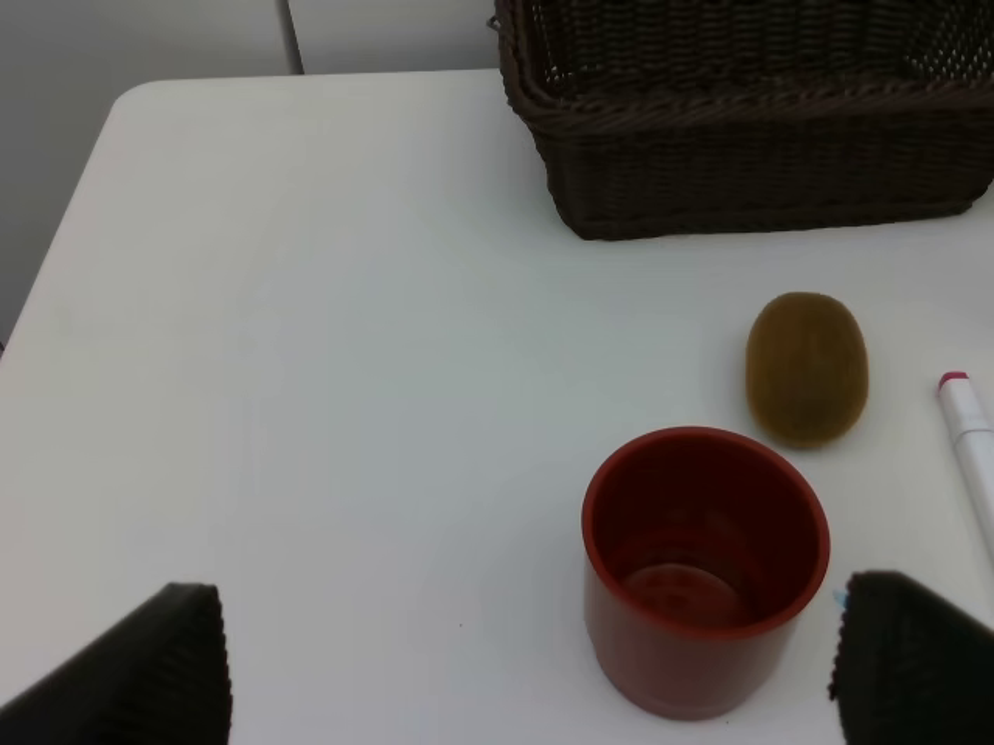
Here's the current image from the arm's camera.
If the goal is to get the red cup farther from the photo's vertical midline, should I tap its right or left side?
Left
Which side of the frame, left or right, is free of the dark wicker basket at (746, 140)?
Left
